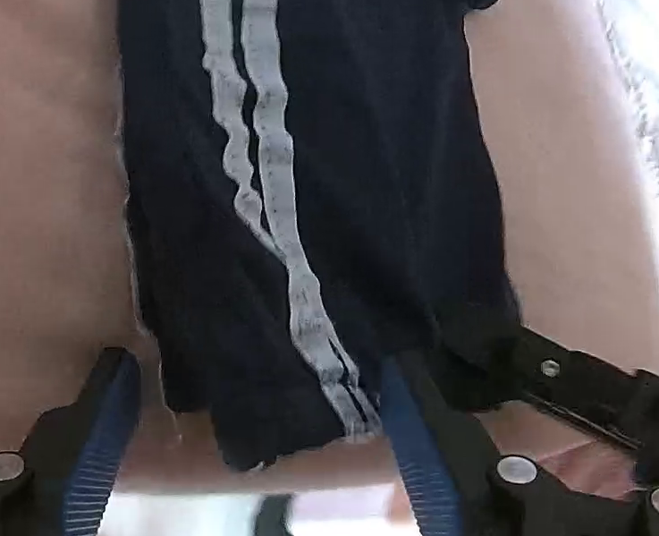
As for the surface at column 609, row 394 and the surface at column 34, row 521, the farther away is the surface at column 609, row 394.
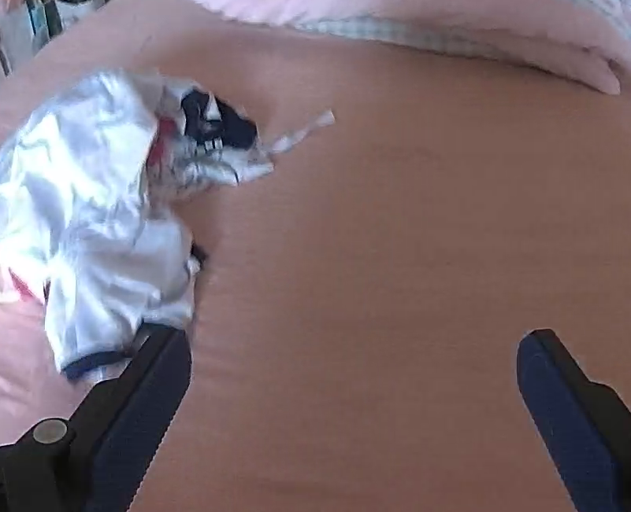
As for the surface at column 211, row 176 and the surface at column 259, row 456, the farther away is the surface at column 211, row 176.
